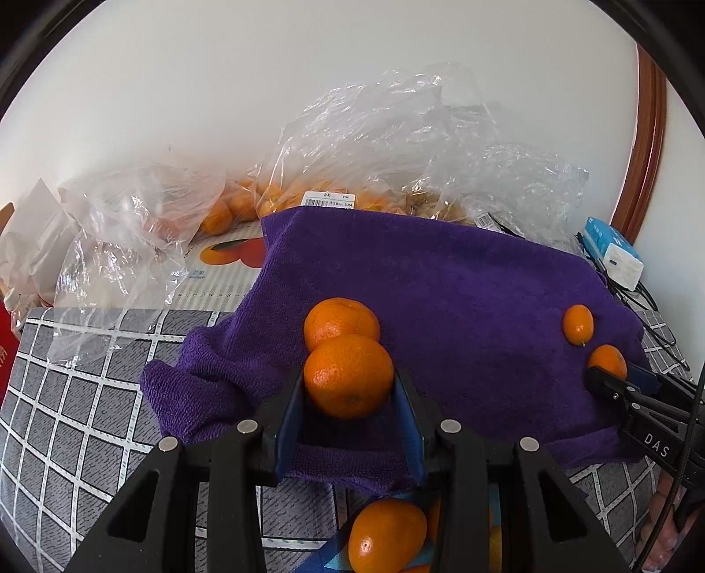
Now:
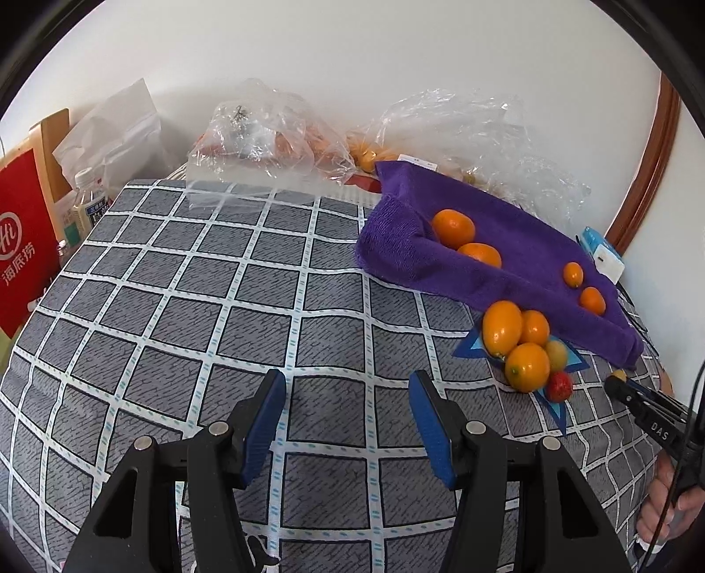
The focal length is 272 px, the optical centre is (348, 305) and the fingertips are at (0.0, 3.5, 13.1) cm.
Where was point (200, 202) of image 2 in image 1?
[66, 345]
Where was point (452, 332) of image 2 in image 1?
[298, 541]
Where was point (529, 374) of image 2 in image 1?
out of view
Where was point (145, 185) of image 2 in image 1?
[36, 320]
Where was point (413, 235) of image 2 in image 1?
[192, 431]
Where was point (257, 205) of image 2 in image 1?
[105, 342]
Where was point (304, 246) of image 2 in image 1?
[133, 407]
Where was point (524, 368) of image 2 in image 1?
out of view
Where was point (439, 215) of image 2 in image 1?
[311, 316]
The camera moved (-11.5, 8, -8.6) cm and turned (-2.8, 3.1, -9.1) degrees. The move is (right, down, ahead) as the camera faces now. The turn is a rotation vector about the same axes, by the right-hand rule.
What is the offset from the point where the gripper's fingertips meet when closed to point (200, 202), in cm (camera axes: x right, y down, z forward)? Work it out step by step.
Same point in image 1: (66, 345)
Lens distortion: too large to triangulate
Depth by eye ≈ 20.5 cm
Right of the camera ≈ -13.2 cm
Down from the camera ≈ -9.2 cm
From the fingertips = (right, down, depth) - fingertips = (-13.2, -9.2, 20.5) - (0.0, 3.5, 13.1) = (-13.2, -12.7, 7.4) cm
Between the fingers? no
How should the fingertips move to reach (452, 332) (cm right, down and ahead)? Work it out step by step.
Same point in image 1: (298, 541)
Lens distortion: too large to triangulate
Depth by eye ≈ 17.6 cm
Right of the camera ≈ 7.1 cm
Down from the camera ≈ 1.8 cm
From the fingertips = (right, down, depth) - fingertips = (7.1, 1.8, 17.6) - (0.0, 3.5, 13.1) = (7.1, -1.7, 4.5) cm
Between the fingers? no
